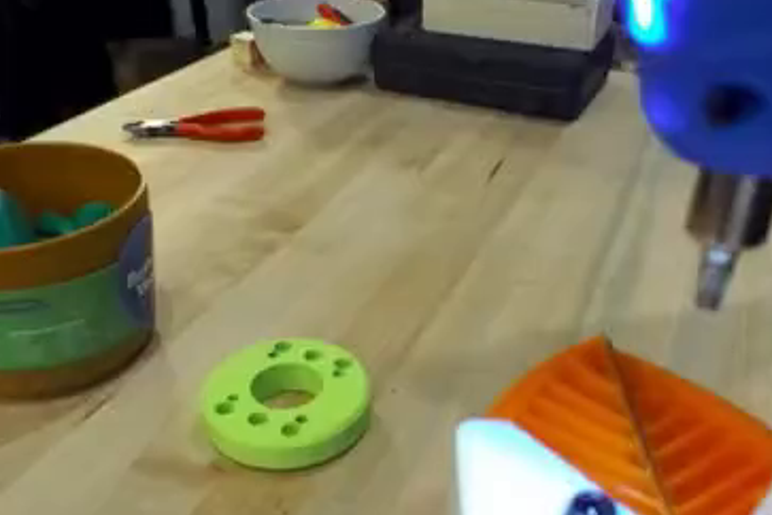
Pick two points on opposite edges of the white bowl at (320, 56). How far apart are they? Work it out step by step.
True size ≈ 12.2 cm
Edges: (256, 39), (371, 39)
Size in the image = 371 - 256 = 115 px
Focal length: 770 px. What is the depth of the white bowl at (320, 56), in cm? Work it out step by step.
Distance = focal length · true size / size in the image = 770 · 12.2 / 115 = 81.7 cm
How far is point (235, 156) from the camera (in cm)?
70.4
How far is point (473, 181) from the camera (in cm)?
67.2
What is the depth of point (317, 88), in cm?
86.5
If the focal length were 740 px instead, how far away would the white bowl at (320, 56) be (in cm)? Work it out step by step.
Distance = focal length · true size / size in the image = 740 · 12.2 / 115 = 78.5 cm
